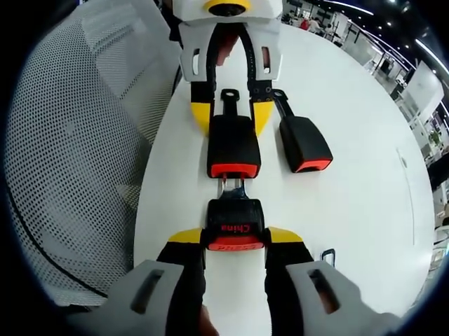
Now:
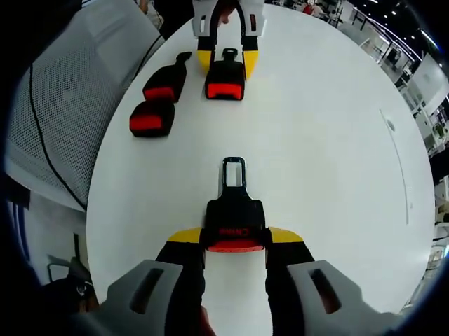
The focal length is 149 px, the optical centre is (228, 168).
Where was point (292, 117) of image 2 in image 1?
[348, 185]
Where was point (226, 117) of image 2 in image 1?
[305, 196]
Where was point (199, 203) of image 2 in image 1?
hidden
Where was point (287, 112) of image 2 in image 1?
[345, 180]
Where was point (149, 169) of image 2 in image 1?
[235, 265]
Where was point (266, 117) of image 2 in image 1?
[333, 191]
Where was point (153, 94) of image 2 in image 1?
[224, 166]
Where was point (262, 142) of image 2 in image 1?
[333, 219]
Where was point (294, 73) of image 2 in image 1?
[338, 125]
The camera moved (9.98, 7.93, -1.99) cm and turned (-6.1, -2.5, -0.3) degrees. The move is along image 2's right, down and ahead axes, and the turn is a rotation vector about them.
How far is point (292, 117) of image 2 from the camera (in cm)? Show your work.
In image 1: (348, 185)
Lens distortion: too large to triangulate
Depth by eye ≈ 18.3 cm
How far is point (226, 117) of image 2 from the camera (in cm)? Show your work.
In image 1: (305, 196)
Lens distortion: too large to triangulate
Depth by eye ≈ 17.6 cm
